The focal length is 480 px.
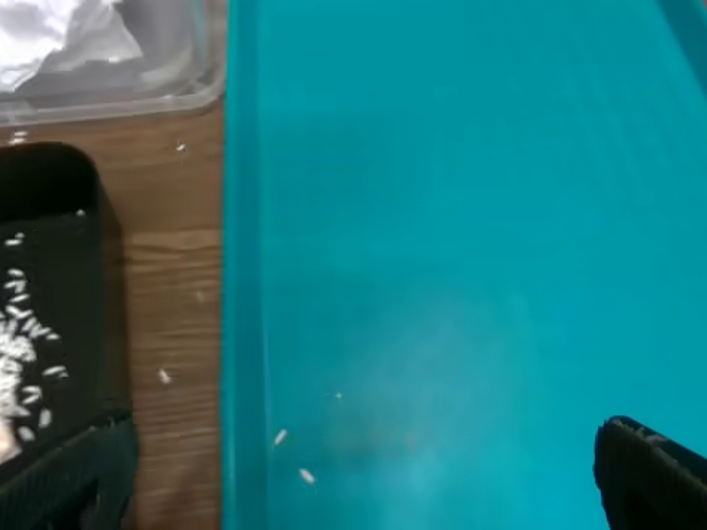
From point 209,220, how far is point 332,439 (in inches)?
4.84

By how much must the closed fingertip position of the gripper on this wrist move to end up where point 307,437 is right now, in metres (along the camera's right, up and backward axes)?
(-0.021, -0.037, -0.102)

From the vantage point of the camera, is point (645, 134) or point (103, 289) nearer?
point (103, 289)

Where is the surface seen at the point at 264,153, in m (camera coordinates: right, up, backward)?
(-0.047, 0.060, -0.258)

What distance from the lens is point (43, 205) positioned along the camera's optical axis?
232 millimetres

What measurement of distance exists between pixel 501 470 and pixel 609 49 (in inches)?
10.61

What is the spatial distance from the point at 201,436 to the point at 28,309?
0.10 m

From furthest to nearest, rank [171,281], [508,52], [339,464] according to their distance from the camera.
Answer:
[508,52] > [171,281] > [339,464]

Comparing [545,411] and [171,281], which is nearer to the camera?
[545,411]

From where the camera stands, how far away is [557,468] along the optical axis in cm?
19.2

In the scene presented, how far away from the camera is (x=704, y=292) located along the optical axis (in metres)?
0.23

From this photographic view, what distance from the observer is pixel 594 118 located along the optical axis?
0.28 meters

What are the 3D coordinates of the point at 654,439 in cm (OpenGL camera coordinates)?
(5.1, -3.0, -7.8)

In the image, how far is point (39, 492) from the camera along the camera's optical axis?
6.9 cm

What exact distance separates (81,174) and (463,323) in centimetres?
18.5

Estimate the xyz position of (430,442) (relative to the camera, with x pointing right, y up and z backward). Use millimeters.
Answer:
(32, -74, -197)

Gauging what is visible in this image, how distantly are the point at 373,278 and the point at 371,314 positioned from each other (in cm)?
1.8

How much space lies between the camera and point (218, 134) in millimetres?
267

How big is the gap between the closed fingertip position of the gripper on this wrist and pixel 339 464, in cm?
10.9

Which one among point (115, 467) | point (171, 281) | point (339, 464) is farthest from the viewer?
point (171, 281)

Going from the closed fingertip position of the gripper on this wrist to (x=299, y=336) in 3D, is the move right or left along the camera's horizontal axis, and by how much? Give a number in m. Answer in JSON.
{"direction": "left", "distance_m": 0.026}

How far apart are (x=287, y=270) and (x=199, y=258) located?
1.73 inches

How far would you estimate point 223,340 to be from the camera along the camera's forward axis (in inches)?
8.00

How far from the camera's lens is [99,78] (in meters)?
0.26

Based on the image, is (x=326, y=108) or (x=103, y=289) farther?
(x=326, y=108)

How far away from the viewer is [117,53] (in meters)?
0.26

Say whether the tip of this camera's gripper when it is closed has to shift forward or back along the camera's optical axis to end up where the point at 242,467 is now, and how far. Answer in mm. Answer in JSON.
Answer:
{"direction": "forward", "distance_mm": 92}
